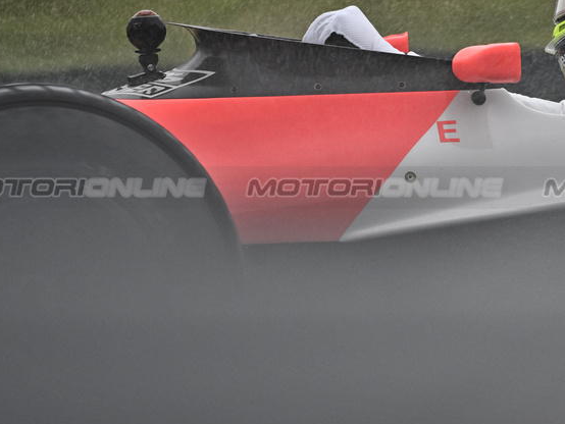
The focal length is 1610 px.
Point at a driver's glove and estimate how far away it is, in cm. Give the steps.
Position in the image: (354, 33)
Edge pixels: (311, 23), (408, 44)
Span in pixels = sqrt((408 - 311)^2 + (44 - 23)^2) = 99 px
Real span ≈ 14.7 cm
Depth = focal length * real span / span in pixels = 1610 * 14.7 / 99 = 239.1 cm
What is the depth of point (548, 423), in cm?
185.9
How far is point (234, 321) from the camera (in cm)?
185.2
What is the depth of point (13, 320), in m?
1.818
